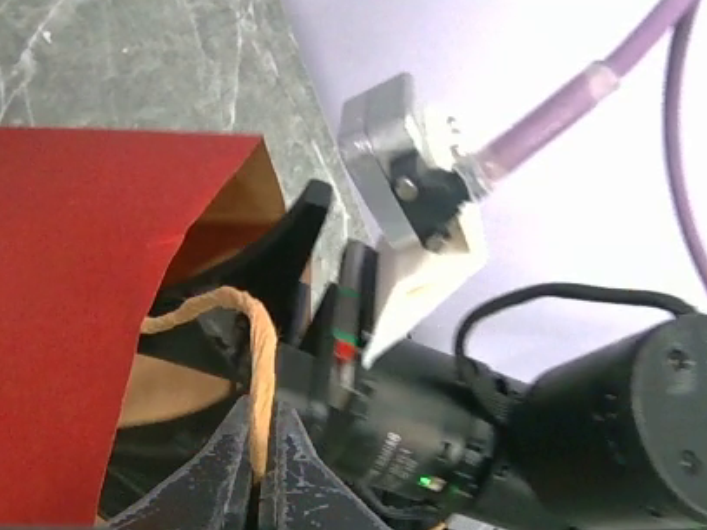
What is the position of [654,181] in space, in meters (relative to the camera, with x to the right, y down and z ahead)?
(0.306, -0.083, 0.731)

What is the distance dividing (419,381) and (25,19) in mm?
479

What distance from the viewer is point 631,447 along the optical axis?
0.178m

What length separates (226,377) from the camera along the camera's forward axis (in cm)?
21.5

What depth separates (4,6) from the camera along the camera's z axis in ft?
1.720

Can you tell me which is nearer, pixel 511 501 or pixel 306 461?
pixel 306 461

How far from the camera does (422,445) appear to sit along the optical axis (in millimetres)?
224

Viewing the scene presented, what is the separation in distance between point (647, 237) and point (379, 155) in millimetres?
641

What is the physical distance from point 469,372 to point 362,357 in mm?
51

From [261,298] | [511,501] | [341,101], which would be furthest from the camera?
[341,101]

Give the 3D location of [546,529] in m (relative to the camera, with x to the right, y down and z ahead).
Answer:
(0.070, 0.096, 0.244)

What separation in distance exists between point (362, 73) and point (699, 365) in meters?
0.719

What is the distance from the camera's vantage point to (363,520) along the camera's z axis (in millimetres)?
81

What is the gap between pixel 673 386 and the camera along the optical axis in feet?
0.600

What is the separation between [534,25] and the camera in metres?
0.743

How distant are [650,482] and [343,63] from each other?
0.756 meters

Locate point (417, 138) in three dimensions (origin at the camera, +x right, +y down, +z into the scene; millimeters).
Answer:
(16, -33, 185)

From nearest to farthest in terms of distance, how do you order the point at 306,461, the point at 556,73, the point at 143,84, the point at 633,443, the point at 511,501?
1. the point at 306,461
2. the point at 633,443
3. the point at 511,501
4. the point at 143,84
5. the point at 556,73

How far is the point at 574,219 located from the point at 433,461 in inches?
23.99

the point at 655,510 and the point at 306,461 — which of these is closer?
the point at 306,461

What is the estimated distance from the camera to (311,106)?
2.710 ft

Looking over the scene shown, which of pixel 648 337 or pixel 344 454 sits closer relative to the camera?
pixel 648 337

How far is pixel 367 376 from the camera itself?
0.697 ft
